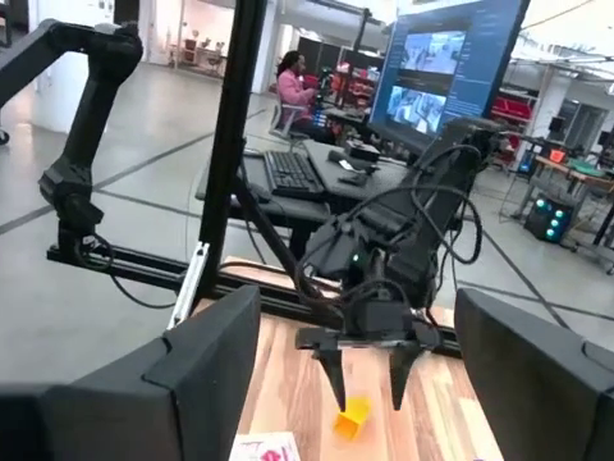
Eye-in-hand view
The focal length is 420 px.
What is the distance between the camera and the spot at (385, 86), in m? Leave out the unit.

1.448

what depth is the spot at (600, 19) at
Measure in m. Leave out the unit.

4.296

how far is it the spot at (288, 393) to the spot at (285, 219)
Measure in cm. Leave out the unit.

59.7

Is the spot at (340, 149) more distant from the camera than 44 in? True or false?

True

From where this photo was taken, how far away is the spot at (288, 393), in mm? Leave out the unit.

586

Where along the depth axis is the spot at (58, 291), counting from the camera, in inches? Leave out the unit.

80.7

